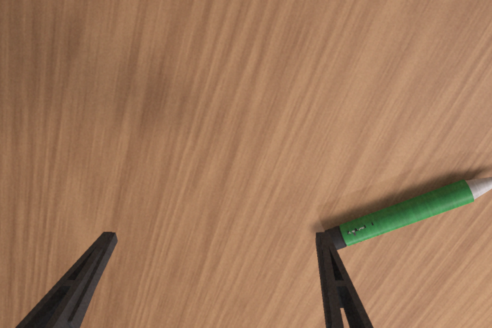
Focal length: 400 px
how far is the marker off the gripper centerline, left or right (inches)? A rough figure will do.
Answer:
Approximately 3 inches right.
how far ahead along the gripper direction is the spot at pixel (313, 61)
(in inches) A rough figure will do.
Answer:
The spot at pixel (313, 61) is 2 inches ahead.
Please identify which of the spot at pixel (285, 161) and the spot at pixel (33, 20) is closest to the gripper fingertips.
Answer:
the spot at pixel (285, 161)
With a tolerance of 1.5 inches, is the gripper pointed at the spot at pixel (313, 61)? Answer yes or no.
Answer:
no
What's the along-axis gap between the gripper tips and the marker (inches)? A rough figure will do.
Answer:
2 inches more.
